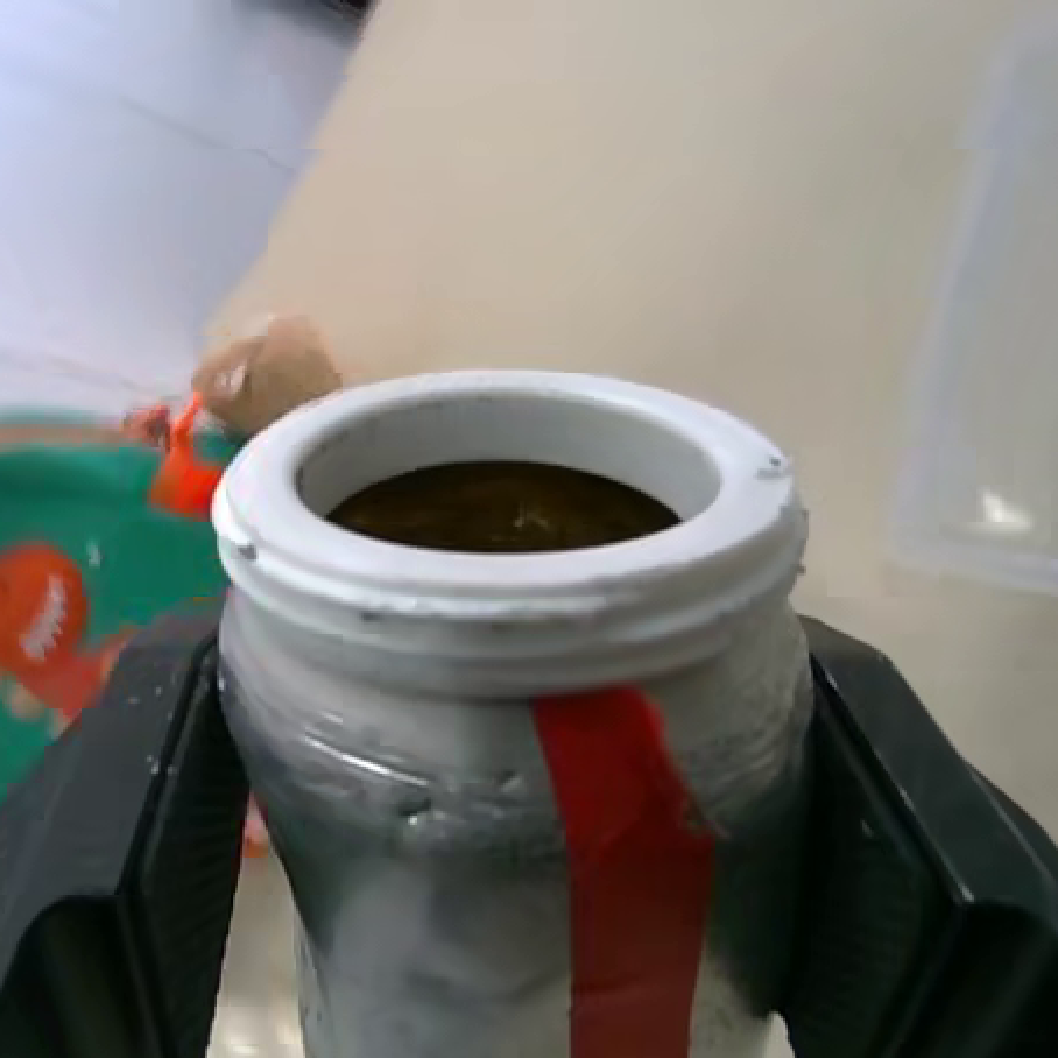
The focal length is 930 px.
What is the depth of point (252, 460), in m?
0.072
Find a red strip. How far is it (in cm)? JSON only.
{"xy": [637, 844], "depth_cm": 6.0}
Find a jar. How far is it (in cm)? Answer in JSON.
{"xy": [527, 770], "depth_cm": 5.8}
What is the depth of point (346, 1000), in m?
0.075
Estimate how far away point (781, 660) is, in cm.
6.5
